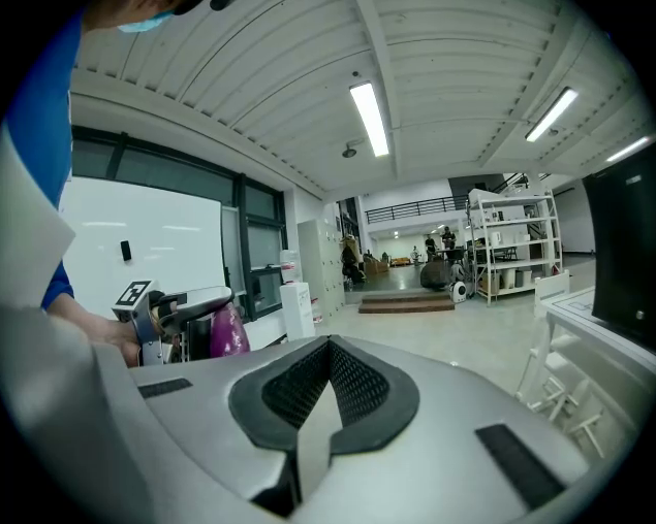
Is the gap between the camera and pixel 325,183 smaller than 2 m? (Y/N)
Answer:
N.
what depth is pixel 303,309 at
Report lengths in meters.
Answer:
Its depth is about 2.01 m.
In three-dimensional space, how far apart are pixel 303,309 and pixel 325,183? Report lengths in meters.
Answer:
I'd say 2.88 m.
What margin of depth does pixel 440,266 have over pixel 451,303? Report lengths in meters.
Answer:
Estimated 0.55 m.
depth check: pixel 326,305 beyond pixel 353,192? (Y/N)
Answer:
N.
